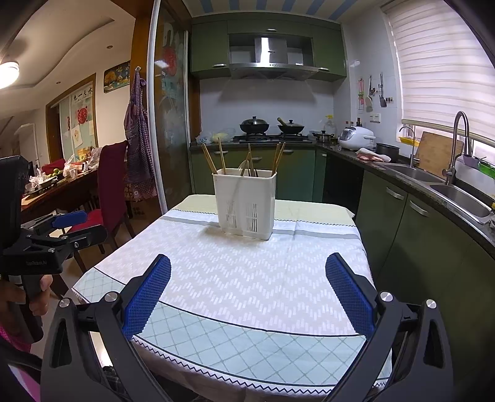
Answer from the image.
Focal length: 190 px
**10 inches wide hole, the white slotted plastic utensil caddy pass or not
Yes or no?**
yes

